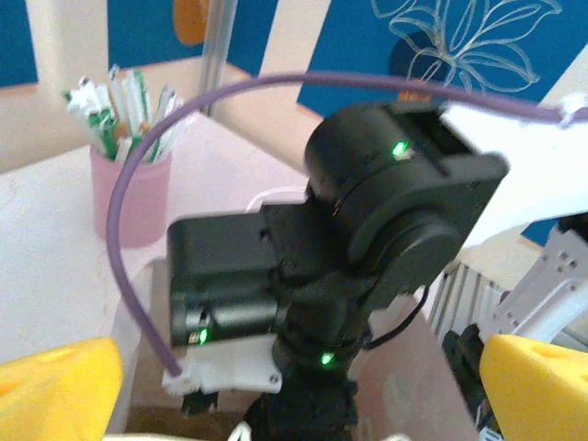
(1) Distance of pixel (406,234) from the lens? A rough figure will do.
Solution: 0.15 m.
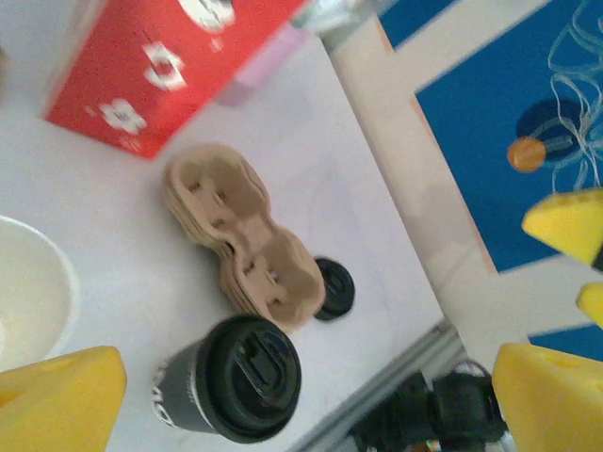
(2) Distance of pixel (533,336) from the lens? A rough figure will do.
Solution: 0.69 m.
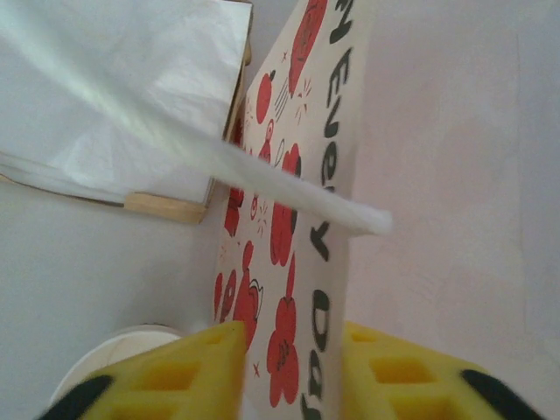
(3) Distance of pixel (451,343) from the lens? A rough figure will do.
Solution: 0.40 m.
